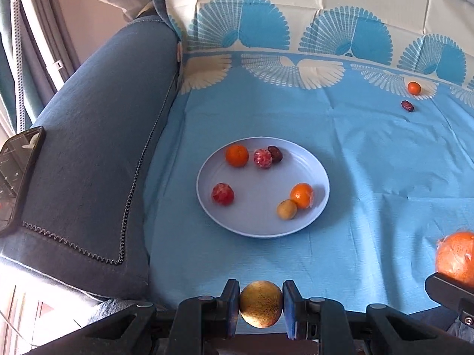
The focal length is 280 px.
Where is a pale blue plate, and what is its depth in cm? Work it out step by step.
Position in the image: (259, 222)
Edges: (196, 187), (330, 187)
Size in the image = 330 − 196 = 134 px
Actual size ≈ 20.1 cm
Distance = focal length × actual size ÷ size in the image = 280 × 20.1 ÷ 134 = 42.0 cm
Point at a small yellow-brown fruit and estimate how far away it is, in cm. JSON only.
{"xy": [260, 309], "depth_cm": 13.2}
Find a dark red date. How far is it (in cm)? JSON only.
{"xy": [407, 106], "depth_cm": 55.9}
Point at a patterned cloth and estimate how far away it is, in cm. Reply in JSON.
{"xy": [401, 178], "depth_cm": 45.1}
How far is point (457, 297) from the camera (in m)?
0.124
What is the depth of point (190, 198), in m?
0.408
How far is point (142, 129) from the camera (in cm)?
41.9
